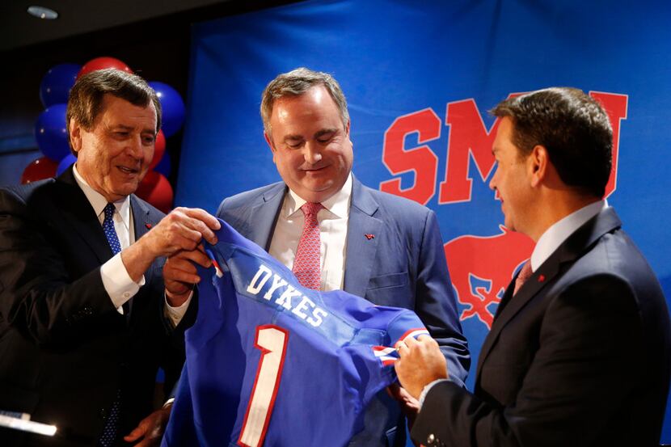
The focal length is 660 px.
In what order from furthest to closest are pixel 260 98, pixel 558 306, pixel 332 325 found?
pixel 260 98 → pixel 332 325 → pixel 558 306

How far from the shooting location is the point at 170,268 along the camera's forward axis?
1878 millimetres

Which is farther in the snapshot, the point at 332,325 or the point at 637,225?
the point at 637,225

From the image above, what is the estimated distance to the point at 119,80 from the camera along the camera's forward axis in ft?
7.36

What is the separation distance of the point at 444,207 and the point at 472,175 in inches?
8.9

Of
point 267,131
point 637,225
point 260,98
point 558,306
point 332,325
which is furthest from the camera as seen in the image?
point 260,98

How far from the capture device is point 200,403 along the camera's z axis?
70.0 inches

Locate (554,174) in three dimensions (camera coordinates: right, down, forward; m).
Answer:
(0.49, -0.11, 1.46)

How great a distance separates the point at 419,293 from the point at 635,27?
1.99 metres

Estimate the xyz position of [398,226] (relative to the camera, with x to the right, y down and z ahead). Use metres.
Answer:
(0.21, 0.01, 2.20)

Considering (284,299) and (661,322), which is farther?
(284,299)

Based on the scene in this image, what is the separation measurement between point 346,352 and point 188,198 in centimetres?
300

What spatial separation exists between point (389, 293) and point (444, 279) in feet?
0.66

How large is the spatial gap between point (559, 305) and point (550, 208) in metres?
0.26

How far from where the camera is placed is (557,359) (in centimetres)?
127

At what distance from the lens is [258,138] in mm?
4238

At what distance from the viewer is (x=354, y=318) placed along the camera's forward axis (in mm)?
1862

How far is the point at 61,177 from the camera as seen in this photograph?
7.35ft

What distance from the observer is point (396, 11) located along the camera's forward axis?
3865 mm

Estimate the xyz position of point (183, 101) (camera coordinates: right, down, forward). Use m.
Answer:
(-1.08, -0.86, 4.64)

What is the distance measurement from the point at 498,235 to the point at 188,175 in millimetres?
2201

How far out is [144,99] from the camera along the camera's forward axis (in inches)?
90.3

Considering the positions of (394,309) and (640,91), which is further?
(640,91)
